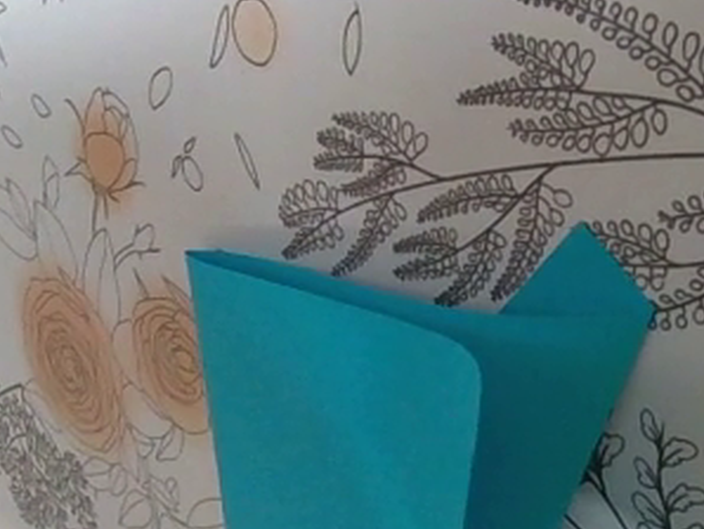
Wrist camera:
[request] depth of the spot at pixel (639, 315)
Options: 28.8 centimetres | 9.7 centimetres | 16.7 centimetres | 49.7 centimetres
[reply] 9.7 centimetres
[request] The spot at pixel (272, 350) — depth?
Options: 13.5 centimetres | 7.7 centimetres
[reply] 13.5 centimetres
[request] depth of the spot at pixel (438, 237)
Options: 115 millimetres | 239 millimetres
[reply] 115 millimetres
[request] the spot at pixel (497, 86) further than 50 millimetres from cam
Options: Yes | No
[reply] Yes
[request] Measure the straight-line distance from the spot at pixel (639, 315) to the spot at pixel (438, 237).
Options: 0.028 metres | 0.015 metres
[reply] 0.028 metres
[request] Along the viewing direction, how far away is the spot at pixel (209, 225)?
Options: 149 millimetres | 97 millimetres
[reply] 149 millimetres
